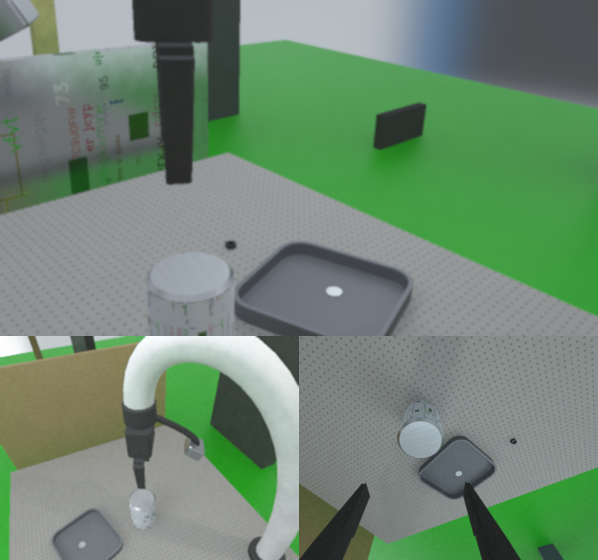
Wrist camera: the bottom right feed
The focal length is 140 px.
- relative position of the can at (420, 430) wrt fingertips in gripper coords
Answer in mm. No need to be exact. Number only. Positive means right and down and forward.
= [1, -8, 103]
- How far should I advance the hand so its fingertips are level with the tray at (455, 462)? Answer in mm. No need to be exact. Number only.
= 210
- gripper has to go right for the tray at (455, 462)?
= Yes.
- How far must the end effector move forward until its tips are level with the nut at (514, 442)? Answer in mm. No need to be exact. Number only.
= 212
- If the gripper were to line up with the nut at (514, 442), would it shift left or right?
= right
- Distance between end-effector fingertips and the coin at (458, 473)? Answer in mm. No need to be exact. Number only.
= 290
